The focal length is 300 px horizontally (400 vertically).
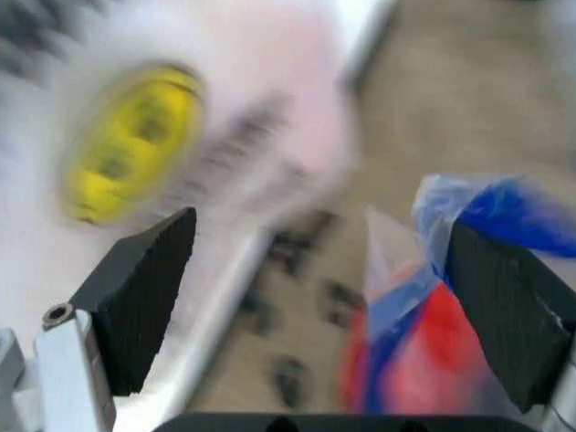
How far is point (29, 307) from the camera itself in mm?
189

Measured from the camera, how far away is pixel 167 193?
0.781ft

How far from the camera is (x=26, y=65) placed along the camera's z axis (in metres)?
0.15

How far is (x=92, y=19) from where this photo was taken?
0.16 metres

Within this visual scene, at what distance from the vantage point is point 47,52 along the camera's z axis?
6.24 inches

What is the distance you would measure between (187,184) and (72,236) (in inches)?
3.34

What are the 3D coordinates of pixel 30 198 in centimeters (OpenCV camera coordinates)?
(-15.4, -0.8, 17.5)

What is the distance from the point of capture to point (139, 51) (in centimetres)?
18.3

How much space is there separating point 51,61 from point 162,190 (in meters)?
0.09

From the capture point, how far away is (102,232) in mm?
214

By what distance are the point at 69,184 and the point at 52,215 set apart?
0.059 ft

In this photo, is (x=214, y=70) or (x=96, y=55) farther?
(x=214, y=70)

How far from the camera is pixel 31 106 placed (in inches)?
6.39

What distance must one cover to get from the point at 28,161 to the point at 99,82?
5.2cm

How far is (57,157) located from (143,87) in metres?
0.06

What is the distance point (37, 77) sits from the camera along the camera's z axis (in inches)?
6.29

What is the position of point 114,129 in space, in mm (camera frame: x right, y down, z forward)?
(-115, -43, 195)

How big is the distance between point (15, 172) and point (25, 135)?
0.66 inches

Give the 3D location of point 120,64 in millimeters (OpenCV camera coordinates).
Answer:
(-103, -70, 181)

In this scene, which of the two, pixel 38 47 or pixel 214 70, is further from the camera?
pixel 214 70
